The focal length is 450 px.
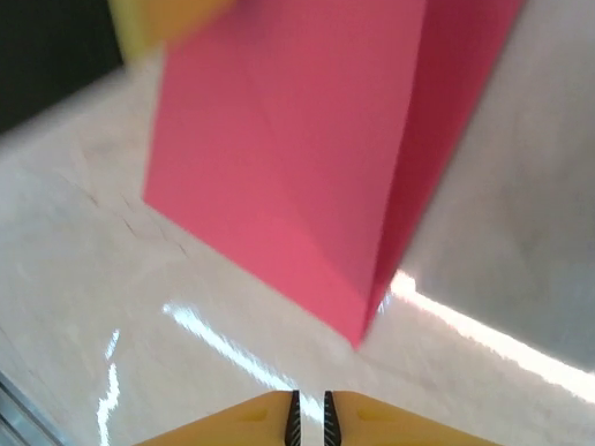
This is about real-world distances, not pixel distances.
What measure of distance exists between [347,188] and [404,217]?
0.67 inches

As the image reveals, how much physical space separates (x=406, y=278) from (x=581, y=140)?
0.166 feet

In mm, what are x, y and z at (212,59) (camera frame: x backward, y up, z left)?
(-135, 48, 25)

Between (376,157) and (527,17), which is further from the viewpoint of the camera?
(376,157)

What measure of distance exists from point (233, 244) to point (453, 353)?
7.4cm

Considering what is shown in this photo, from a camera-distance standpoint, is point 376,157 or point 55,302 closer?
point 376,157

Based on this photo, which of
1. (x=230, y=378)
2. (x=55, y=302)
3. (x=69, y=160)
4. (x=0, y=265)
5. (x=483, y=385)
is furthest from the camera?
(x=0, y=265)

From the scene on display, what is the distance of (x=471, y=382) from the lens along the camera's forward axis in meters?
0.12

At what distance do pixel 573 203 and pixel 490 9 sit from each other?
0.04m

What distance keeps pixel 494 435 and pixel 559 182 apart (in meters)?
0.07

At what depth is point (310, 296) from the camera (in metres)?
0.14

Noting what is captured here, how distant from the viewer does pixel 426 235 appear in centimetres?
11.3

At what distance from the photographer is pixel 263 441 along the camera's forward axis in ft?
0.22

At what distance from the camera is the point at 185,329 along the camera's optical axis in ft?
0.56

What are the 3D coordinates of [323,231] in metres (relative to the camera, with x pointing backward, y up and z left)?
(-0.128, -0.002, -0.007)

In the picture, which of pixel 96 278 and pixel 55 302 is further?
pixel 55 302

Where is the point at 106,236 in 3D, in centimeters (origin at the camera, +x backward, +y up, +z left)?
(-18.4, -0.6, 7.7)

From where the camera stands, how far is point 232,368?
0.530 feet

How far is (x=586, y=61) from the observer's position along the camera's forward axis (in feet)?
0.29

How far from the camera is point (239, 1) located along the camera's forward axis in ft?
0.41

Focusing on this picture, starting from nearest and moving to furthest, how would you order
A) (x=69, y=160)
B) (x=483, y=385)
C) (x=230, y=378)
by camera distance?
(x=483, y=385), (x=230, y=378), (x=69, y=160)

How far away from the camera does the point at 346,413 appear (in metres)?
0.08
